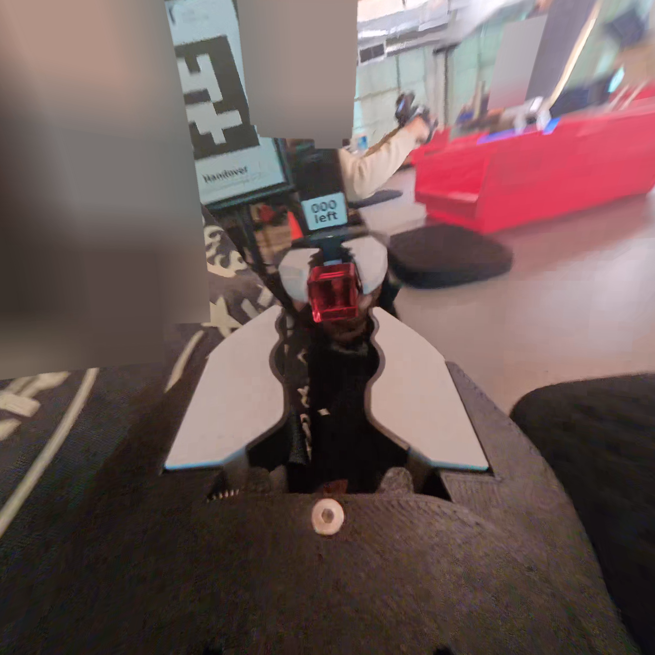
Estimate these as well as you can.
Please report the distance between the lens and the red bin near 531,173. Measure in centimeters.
around 35.3 centimeters
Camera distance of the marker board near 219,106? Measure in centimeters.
around 46.5 centimeters
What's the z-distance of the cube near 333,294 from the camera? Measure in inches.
around 5.8 inches
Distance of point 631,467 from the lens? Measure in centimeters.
around 10.6 centimeters
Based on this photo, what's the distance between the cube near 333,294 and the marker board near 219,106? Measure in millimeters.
around 512 millimeters
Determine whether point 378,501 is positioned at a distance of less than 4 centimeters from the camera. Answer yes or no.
no
